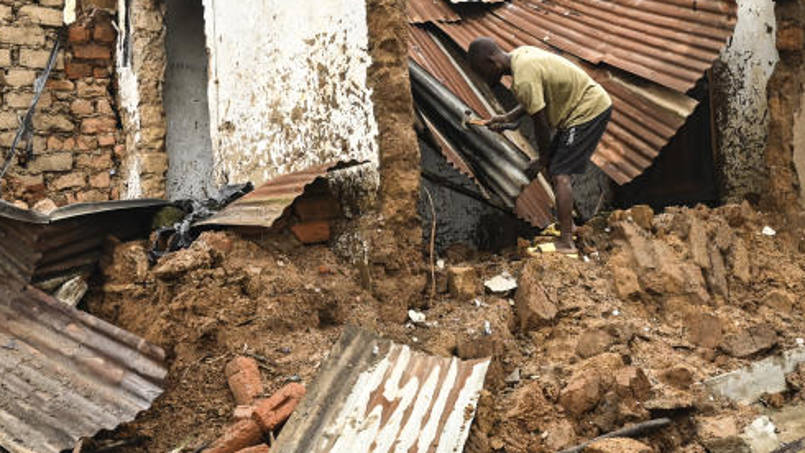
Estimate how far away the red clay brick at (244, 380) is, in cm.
440.6
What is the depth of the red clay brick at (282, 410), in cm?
421.5
